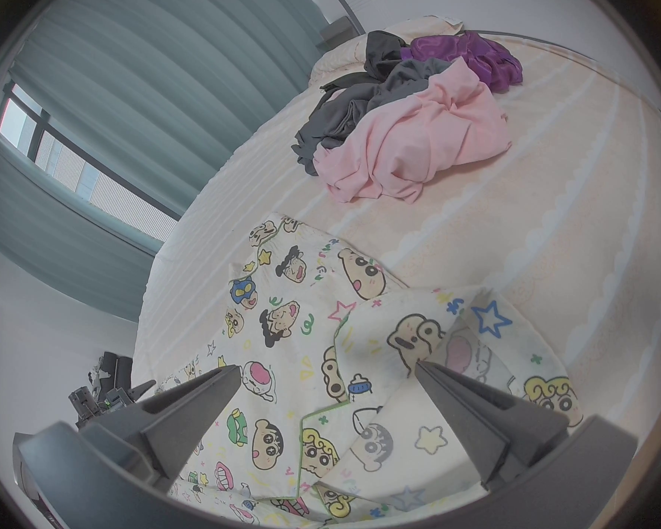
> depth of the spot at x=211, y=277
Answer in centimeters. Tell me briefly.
Roughly 36.6 centimetres.
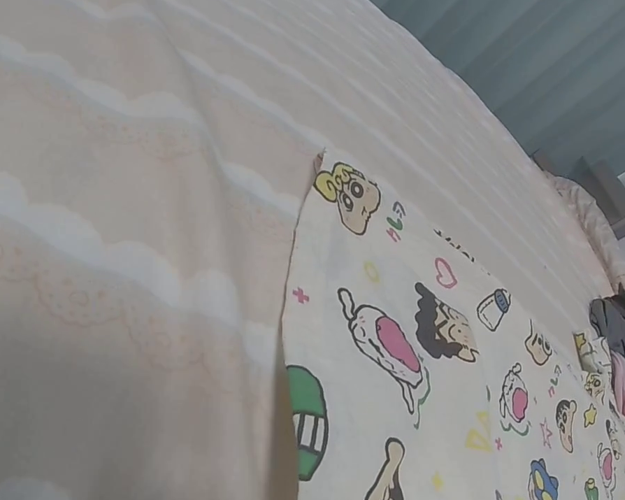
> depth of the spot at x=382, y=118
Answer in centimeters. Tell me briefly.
Roughly 35.4 centimetres.
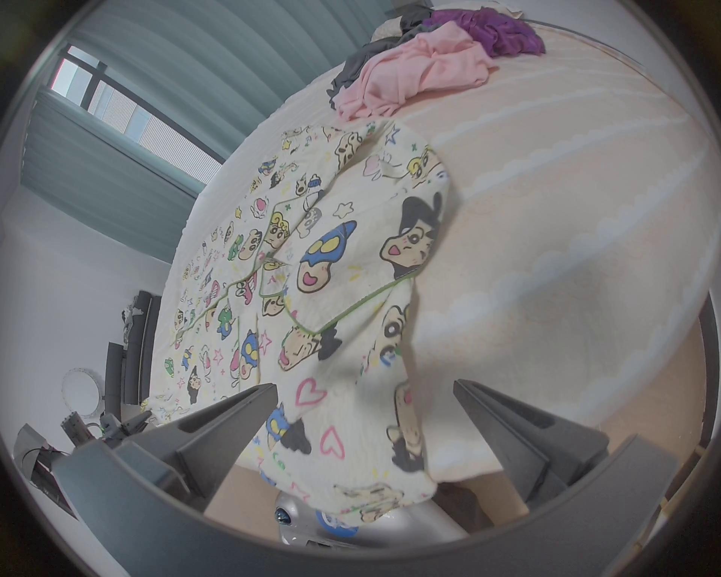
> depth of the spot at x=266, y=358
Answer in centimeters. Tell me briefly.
Roughly 15.2 centimetres.
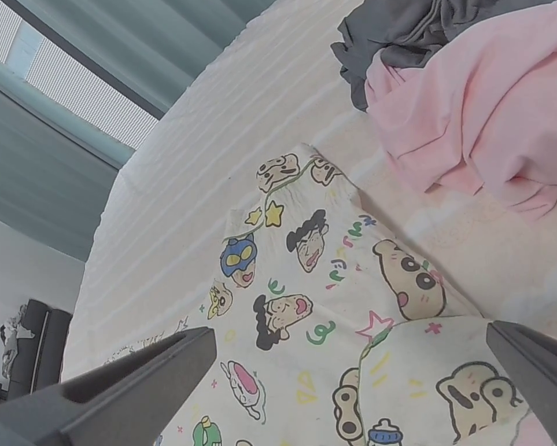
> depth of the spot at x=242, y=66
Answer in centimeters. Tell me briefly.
Roughly 69.9 centimetres.
